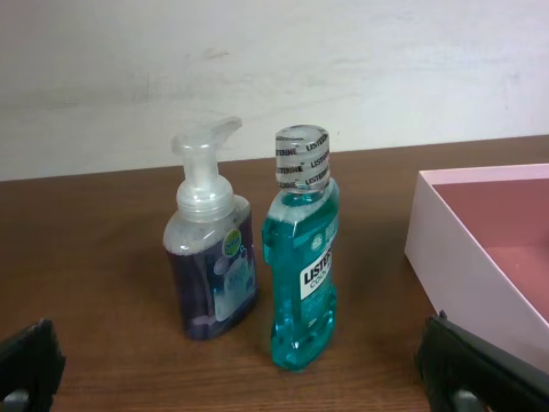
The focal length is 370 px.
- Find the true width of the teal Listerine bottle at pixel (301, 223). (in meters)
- Best guess: 0.04 meters.
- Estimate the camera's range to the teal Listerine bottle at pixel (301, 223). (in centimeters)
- That's 21 centimeters.
